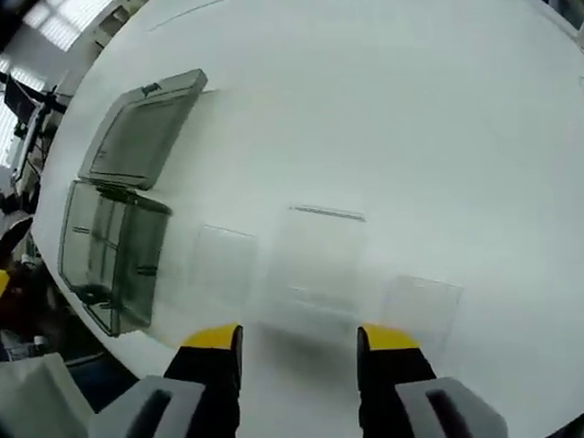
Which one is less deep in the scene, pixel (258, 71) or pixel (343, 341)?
Pixel (343, 341).
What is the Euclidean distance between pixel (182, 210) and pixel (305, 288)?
4.5 inches.
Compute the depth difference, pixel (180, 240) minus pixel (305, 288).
1.2 inches.
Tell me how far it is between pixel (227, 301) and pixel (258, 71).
7.8 inches.
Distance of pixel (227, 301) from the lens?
5.9 inches.
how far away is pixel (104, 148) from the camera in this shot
7.8 inches.
